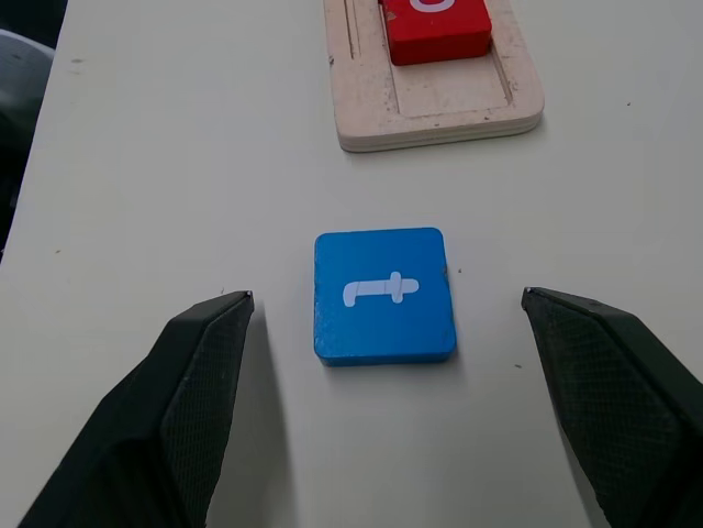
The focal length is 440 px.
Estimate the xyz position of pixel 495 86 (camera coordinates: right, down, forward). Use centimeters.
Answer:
(4.7, -5.5, 13.5)

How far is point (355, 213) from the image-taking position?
122mm

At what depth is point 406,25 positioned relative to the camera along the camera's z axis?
0.446ft

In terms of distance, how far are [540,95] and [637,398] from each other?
0.314ft

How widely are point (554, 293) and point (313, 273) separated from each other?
0.06 meters

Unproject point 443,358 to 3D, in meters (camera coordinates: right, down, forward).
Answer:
(0.022, 0.021, 0.097)

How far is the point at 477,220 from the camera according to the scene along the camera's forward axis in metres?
0.12

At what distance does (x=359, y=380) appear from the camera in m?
0.10

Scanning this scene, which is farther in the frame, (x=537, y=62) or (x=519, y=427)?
(x=537, y=62)

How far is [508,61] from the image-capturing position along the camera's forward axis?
134mm

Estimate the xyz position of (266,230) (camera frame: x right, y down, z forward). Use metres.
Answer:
(-0.022, -0.009, 0.121)

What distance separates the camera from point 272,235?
12.0 cm

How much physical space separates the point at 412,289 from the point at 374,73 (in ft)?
0.25

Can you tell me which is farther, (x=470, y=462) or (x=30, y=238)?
(x=30, y=238)

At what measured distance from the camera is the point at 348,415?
98 millimetres

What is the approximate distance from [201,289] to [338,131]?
60mm

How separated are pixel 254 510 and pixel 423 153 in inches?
4.06

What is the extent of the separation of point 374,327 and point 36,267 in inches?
3.88

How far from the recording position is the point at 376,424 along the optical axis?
0.10 metres

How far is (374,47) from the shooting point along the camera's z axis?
0.14 m

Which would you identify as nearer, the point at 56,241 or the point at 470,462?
the point at 470,462
